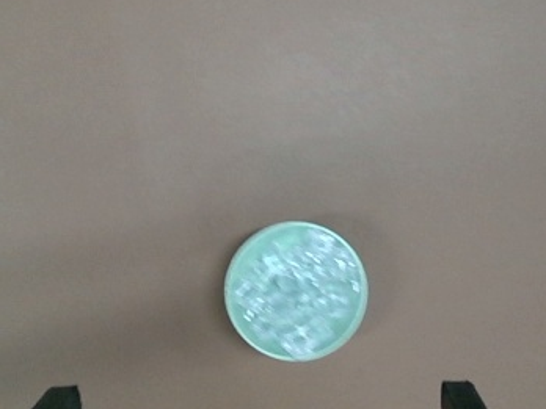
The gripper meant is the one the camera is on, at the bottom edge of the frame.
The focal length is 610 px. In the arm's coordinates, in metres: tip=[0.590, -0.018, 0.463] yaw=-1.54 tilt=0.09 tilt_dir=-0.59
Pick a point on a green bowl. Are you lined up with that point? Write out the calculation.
Green bowl: pixel (297, 289)
Spot straight below the gripper: (264, 214)
Error right in the picture ≈ 0.031 m
Error up in the picture ≈ -0.069 m
Picture right, in the arm's axes = (cos(yaw), sin(yaw)) = (cos(-1.54), sin(-1.54)) = (0.031, -1.000)
Picture up, in the arm's axes = (-sin(yaw), cos(yaw)) = (1.000, 0.031)
Move = error right * picture right + error up * picture up = 0.031 * (0.031, -1.000) + (-0.069) * (1.000, 0.031) = (-0.068, -0.033) m
New position = tip + move = (0.590, -0.018) + (-0.068, -0.033) = (0.522, -0.051) m
Length of the move = sqrt((-0.068)^2 + (-0.033)^2) = 0.076 m
Lined up (within 0.02 m)? 0.076 >= 0.02, so no
